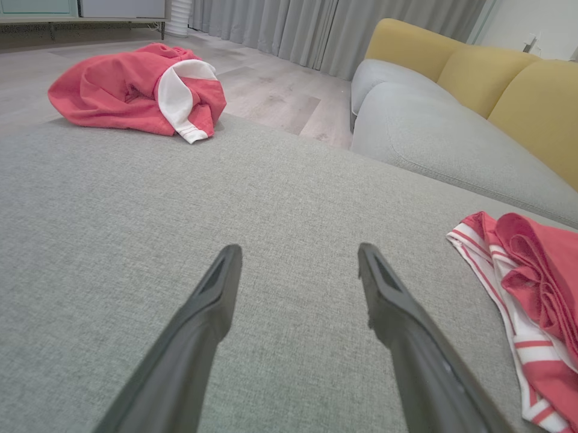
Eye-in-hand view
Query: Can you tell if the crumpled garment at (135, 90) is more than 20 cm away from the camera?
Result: yes
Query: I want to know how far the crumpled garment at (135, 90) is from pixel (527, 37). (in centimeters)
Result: roughly 256.1 cm
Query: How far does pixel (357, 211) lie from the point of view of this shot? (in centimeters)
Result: Roughly 27.2 cm.
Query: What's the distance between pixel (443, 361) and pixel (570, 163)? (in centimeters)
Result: It comes to 114.8 cm.
